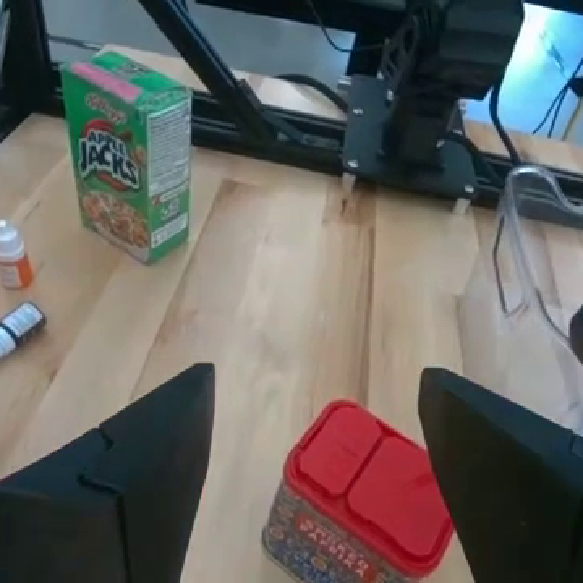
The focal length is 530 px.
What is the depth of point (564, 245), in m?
0.475
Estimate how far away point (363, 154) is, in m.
0.484
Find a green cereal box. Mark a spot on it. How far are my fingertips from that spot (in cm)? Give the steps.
Where the fingertips would meet: at (330, 384), depth: about 10.9 cm
Green cereal box: at (127, 104), depth: about 30.2 cm
Forward = object depth - fingertip depth = 30.2 - 10.9 = 19.3 cm
Right of the fingertips: about -9.8 cm
Down from the fingertips: about -12.8 cm
Straight-line distance = sqrt(forward^2 + right^2 + down^2) = sqrt(19.3^2 + (-9.8)^2 + (-12.8)^2) = 25.1 cm
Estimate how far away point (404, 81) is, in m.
0.436
